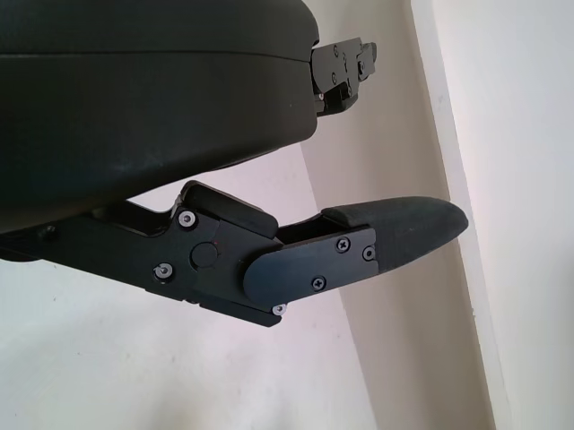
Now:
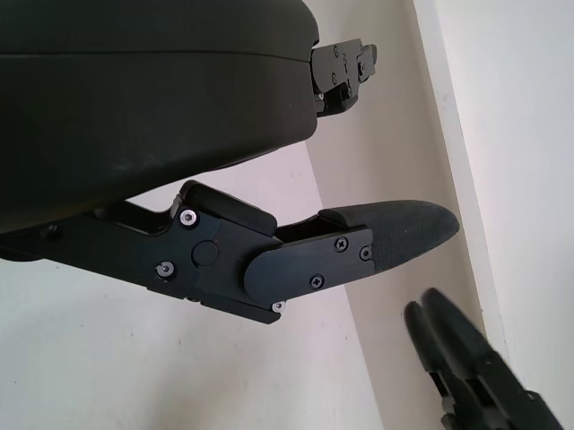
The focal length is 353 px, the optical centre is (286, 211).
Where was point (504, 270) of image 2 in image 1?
[497, 271]
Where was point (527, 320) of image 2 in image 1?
[518, 319]
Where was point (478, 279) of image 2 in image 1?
[470, 281]
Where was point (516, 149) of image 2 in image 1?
[511, 151]
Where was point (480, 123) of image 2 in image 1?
[475, 124]
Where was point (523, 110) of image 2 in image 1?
[519, 112]
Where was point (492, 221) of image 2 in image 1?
[486, 223]
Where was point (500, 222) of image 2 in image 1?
[493, 224]
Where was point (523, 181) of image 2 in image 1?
[517, 183]
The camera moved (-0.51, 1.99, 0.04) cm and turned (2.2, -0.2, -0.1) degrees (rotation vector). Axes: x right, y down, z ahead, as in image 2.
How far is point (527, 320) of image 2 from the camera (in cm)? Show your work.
Same point in image 1: (518, 319)
Lens distortion: small
Without the rotation = (518, 319) rotated by (-2.2, 0.2, 0.1) degrees = (523, 335)
Disparity in y = 335 - 320 = 15 px
Pixels from centre = 335 - 211 = 124 px
Depth = (focal length * move down - pixels from centre * move ahead) / disparity = (353 * 1.99 - 124 * 0.04) / 15 = (702.47 - 4.96) / 15 = 697.51 / 15 = 46.5 cm
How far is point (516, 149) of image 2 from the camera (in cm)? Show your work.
Same point in image 1: (511, 151)
Lens distortion: small
Without the rotation = (511, 151) rotated by (-2.2, 0.2, 0.1) degrees = (512, 165)
Disparity in y = 165 - 149 = 16 px
Pixels from centre = 165 - 211 = -46 px
Depth = (focal length * move down - pixels from centre * move ahead) / disparity = (353 * 1.99 - (-46) * 0.04) / 16 = (702.47 - (-1.84)) / 16 = 704.31 / 16 = 44.0 cm
